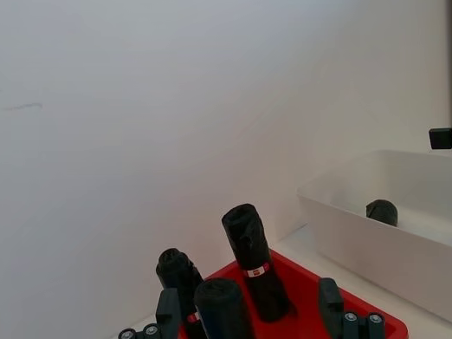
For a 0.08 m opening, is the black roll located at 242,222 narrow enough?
Yep
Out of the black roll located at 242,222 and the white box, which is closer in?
Should be the black roll.
